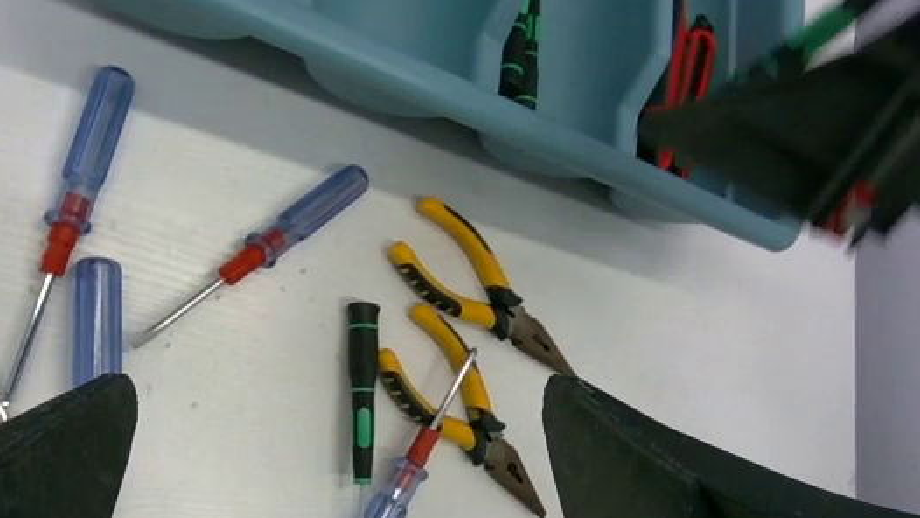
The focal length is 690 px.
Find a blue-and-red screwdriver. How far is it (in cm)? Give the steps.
Position in the image: (112, 86)
Edge pixels: (3, 403), (121, 71)
Size in pixels = sqrt((121 - 3)^2 + (403 - 71)^2) = 352 px
Actual size ≈ 15.9 cm
Depth = focal length * actual size / size in pixels = 690 * 15.9 / 352 = 31.2 cm
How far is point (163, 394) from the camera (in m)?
0.329
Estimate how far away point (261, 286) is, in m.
0.359
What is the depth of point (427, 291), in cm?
40.0
